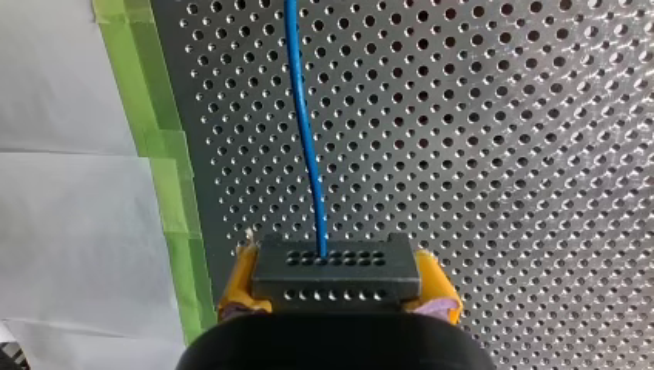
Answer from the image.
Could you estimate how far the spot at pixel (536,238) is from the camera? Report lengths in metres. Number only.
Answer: 0.419
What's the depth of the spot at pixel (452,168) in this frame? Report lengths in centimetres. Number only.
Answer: 40.2
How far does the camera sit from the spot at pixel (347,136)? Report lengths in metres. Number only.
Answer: 0.403
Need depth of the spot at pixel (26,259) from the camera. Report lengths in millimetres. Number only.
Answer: 546
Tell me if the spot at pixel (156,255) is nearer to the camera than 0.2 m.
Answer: no
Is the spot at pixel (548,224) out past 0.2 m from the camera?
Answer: yes
